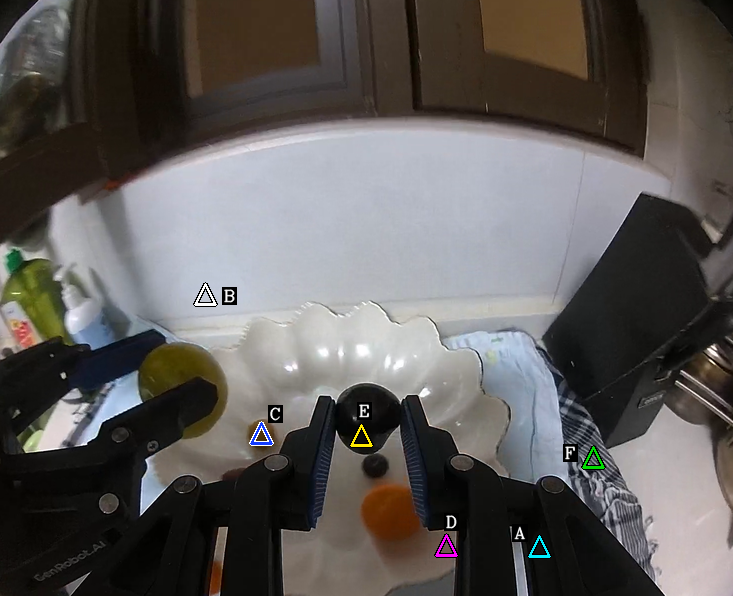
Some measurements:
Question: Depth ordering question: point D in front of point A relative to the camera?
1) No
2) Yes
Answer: 1

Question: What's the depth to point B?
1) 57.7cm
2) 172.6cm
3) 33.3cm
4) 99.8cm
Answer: 3

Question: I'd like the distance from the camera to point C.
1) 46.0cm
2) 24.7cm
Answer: 2

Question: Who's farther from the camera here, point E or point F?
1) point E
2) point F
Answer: 2

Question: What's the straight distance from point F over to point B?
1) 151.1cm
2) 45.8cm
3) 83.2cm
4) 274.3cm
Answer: 2

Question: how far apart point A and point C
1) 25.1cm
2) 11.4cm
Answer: 1

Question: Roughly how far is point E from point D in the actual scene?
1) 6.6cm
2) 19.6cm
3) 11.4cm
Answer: 3

